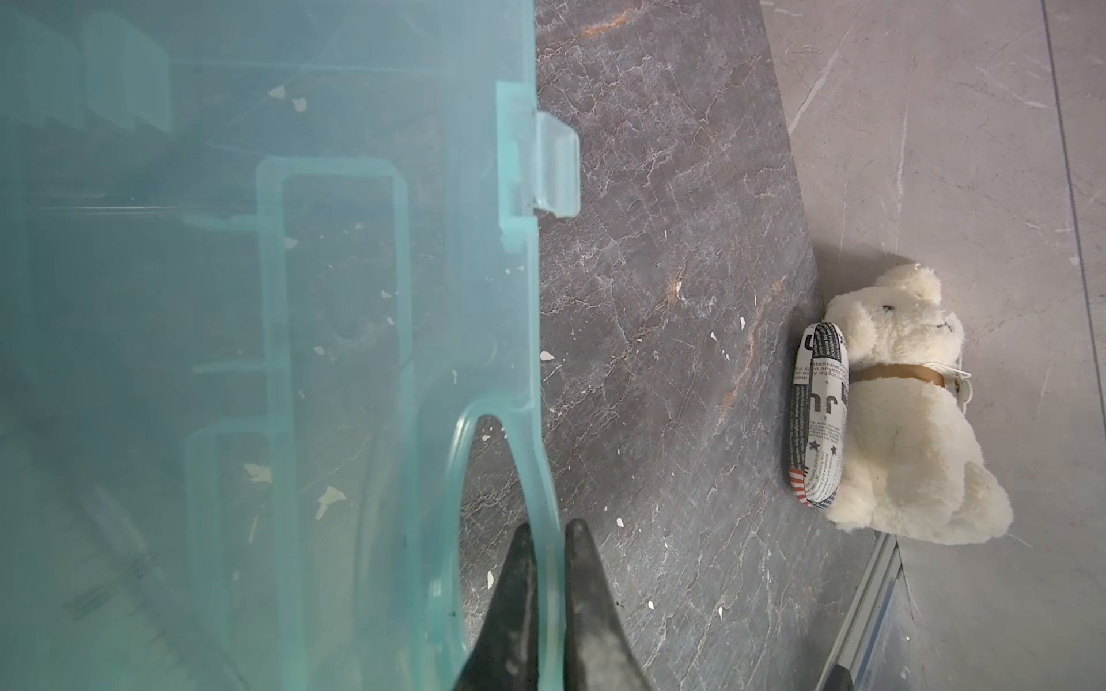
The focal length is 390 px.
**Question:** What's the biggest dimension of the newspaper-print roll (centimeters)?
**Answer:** Around 15.6 cm long.

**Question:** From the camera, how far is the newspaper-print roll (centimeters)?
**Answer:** It's 34.4 cm away.

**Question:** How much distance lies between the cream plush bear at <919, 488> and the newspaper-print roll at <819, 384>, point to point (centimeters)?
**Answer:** Approximately 11.0 cm.

